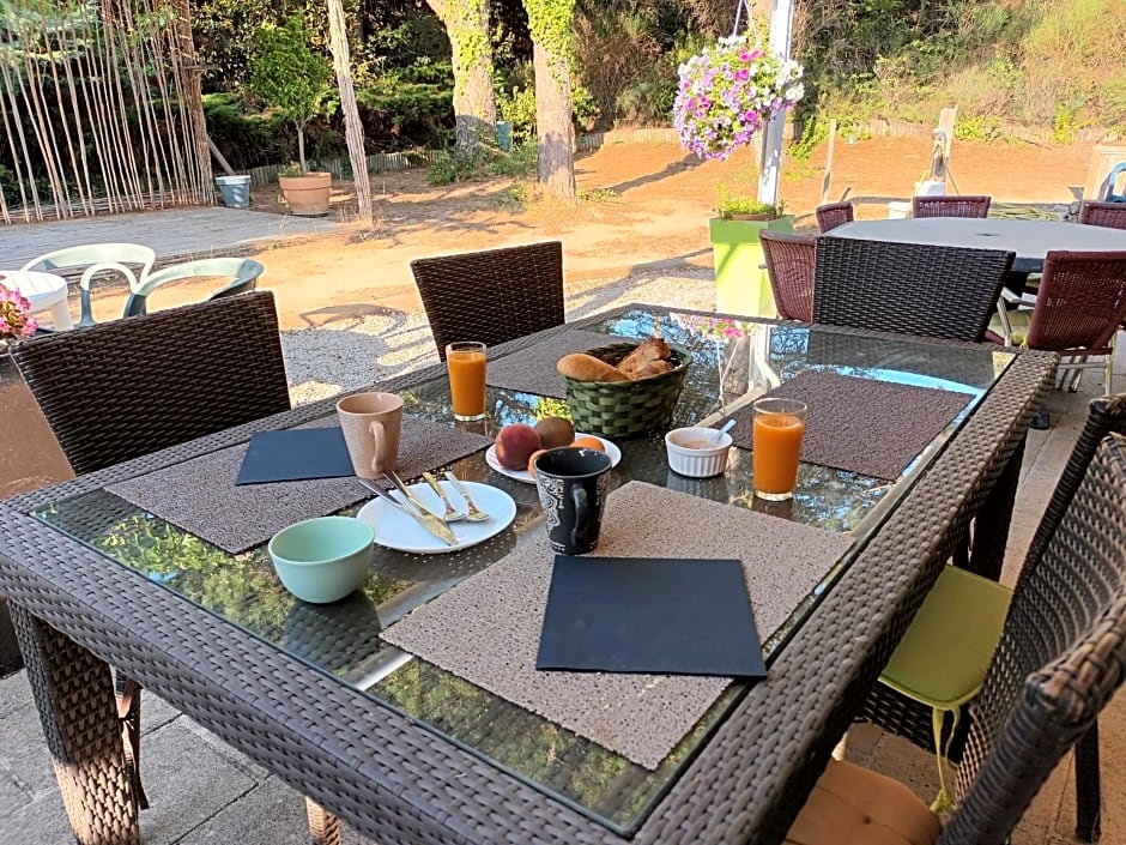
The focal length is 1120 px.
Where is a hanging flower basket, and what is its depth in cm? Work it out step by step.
Location: (732, 95)
Edge pixels: (678, 132), (787, 59)
Apparent size = sqrt((787 - 678)^2 + (132 - 59)^2) = 131 px
Physical size ≈ 53.4 cm
Distance = focal length * physical size / apparent size = 1120 * 53.4 / 131 = 456.5 cm
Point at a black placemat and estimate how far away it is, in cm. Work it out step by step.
Location: (860, 421)
Edge pixels: (716, 423), (951, 421)
Apparent size = sqrt((951 - 716)^2 + (423 - 421)^2) = 235 px
Physical size ≈ 38.3 cm
Distance = focal length * physical size / apparent size = 1120 * 38.3 / 235 = 182.5 cm
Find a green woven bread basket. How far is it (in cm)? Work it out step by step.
Location: (625, 396)
Edge pixels: (571, 411), (686, 374)
Apparent size = sqrt((686 - 571)^2 + (411 - 374)^2) = 121 px
Physical size ≈ 18.9 cm
Distance = focal length * physical size / apparent size = 1120 * 18.9 / 121 = 174.9 cm
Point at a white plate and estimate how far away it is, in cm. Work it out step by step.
Location: (423, 538)
Edge pixels: (357, 518), (515, 509)
Apparent size = sqrt((515 - 357)^2 + (518 - 509)^2) = 158 px
Physical size ≈ 21.2 cm
Distance = focal length * physical size / apparent size = 1120 * 21.2 / 158 = 150.3 cm
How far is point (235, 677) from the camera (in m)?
1.238
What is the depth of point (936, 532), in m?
1.464
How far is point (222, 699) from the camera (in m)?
1.234
